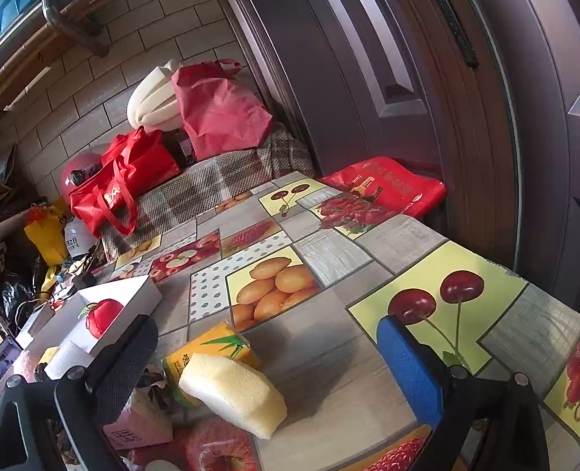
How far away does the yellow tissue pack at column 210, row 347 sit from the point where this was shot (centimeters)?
19.2 cm.
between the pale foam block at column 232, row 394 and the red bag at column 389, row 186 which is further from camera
The red bag.
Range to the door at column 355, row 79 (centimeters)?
66.9 cm.
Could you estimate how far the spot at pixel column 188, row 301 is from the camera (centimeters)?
32.5 cm.
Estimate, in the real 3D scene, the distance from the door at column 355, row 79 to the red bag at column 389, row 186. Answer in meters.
0.345 m.
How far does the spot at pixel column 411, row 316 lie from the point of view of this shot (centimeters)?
18.3 cm.
